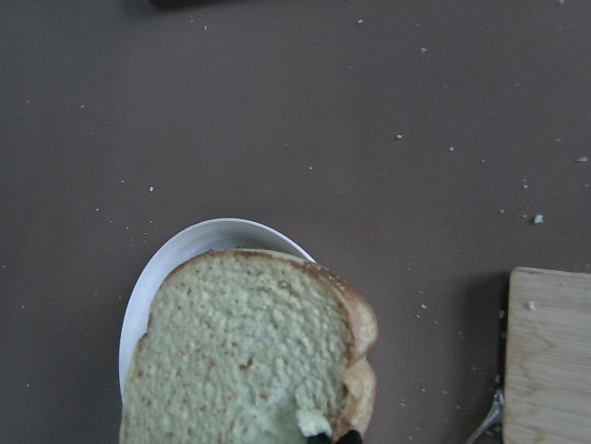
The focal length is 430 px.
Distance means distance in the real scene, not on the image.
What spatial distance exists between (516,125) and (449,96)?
4.1cm

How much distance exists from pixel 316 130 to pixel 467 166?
0.103 m

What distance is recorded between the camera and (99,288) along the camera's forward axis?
1.299 ft

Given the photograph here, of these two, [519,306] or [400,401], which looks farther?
[400,401]

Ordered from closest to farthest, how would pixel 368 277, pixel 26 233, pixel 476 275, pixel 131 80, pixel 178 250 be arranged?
pixel 476 275
pixel 368 277
pixel 178 250
pixel 131 80
pixel 26 233

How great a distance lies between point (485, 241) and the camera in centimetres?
23.2

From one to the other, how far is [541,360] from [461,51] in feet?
0.569

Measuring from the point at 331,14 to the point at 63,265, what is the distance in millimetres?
347

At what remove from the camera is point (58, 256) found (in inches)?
17.15

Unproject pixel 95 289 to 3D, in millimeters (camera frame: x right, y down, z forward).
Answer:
(-188, 64, 399)

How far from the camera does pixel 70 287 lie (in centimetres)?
42.0

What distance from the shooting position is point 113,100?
0.416m

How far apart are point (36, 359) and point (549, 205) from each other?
18.77 inches

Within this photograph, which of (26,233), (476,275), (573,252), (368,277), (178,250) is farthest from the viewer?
(26,233)

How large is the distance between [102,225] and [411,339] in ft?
0.994

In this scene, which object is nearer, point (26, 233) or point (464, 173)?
point (464, 173)

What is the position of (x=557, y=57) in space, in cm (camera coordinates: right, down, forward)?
(13.7, -8.5, 22.3)

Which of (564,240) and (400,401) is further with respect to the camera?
(400,401)

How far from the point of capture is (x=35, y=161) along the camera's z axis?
0.479 meters

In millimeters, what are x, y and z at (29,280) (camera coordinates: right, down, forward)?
(-288, 65, 459)

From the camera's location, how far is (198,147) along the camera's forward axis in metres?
0.350

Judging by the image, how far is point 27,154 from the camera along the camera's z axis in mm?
491

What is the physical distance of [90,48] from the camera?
0.447 m
